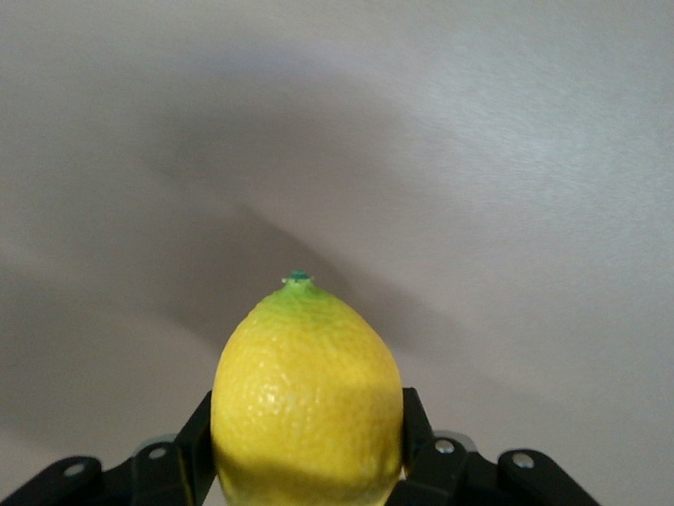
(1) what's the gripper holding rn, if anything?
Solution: A yellow lemon
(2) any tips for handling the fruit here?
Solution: Grip it gently but firmly around its middle so the skin doesn't get crushed or slip.
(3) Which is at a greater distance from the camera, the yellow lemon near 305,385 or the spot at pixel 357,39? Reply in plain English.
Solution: Looks like the spot at pixel 357,39.
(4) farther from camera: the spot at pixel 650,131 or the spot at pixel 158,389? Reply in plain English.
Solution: I think the spot at pixel 158,389.
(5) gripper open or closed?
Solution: Partly open, closed around an object
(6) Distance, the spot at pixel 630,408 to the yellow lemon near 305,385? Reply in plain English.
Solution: Roughly 16.5 centimeters.
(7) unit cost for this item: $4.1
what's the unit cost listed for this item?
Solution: The listed unit cost is $4.1.
